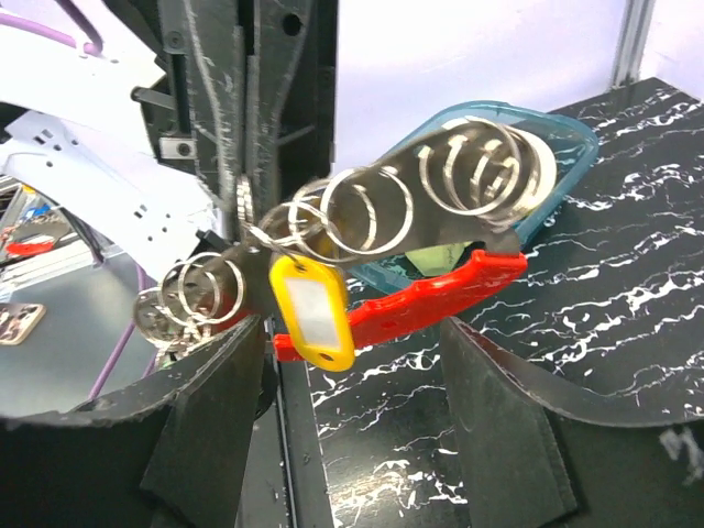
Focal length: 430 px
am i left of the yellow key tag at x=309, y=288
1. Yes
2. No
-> 2.
